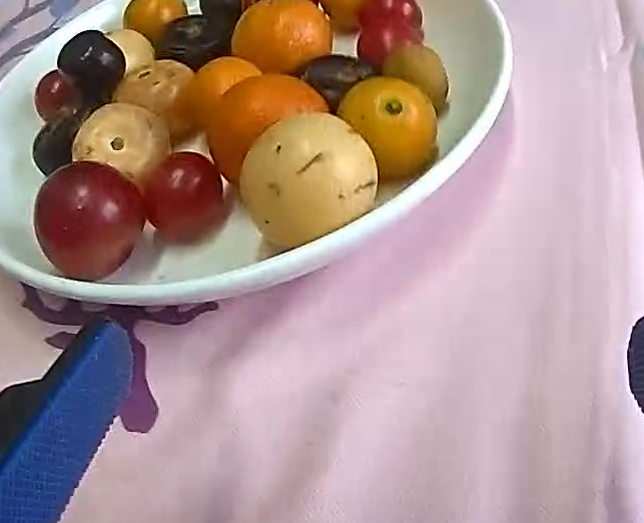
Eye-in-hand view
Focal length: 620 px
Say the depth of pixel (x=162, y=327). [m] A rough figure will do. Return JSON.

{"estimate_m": 0.22}

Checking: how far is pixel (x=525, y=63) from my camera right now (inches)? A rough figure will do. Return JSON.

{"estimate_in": 11}

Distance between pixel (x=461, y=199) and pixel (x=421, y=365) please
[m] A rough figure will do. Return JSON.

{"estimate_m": 0.07}

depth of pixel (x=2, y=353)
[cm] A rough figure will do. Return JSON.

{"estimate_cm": 22}

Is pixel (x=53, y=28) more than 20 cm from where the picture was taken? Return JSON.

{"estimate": true}

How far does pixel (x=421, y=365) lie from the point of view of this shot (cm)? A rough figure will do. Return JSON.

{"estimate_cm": 19}

